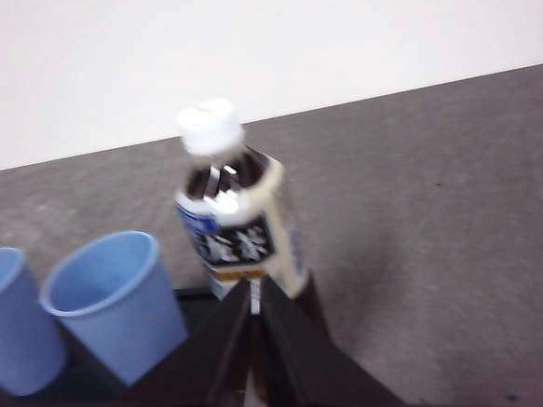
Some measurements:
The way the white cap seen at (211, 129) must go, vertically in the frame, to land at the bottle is down.
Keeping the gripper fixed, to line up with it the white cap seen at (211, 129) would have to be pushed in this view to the right.
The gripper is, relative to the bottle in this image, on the right.
